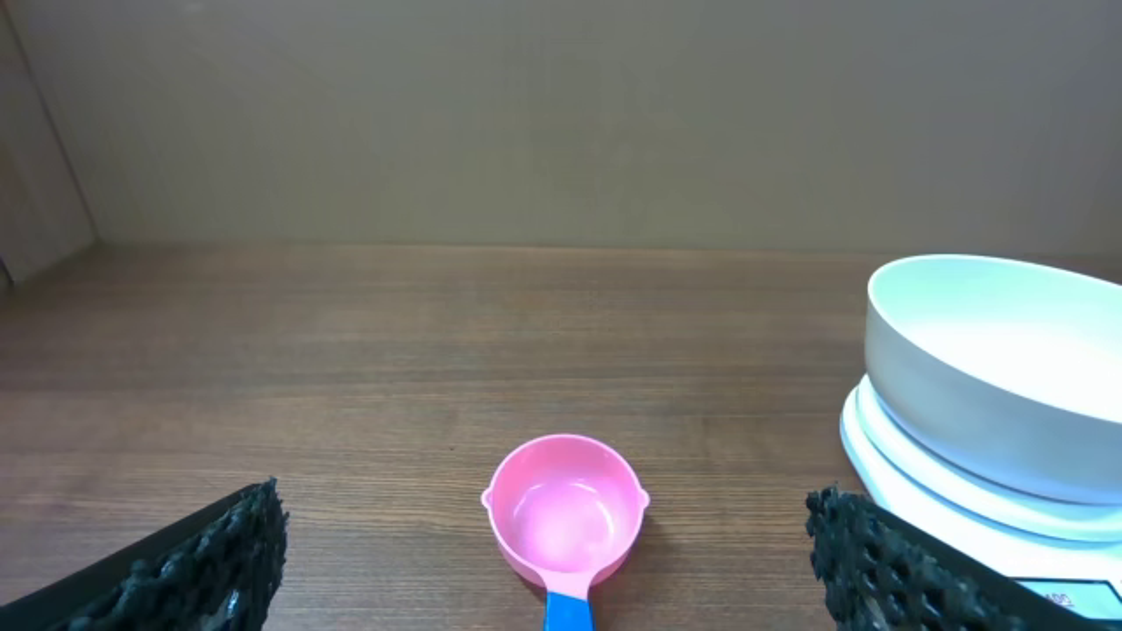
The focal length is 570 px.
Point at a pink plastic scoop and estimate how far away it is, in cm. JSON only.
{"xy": [567, 500], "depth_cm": 30.1}
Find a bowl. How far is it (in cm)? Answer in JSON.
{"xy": [991, 330], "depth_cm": 35.5}
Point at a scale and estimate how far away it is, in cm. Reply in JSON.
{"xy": [1045, 540], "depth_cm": 26.4}
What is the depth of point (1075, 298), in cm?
33.2
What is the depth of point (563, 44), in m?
0.53
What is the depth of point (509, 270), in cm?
56.7
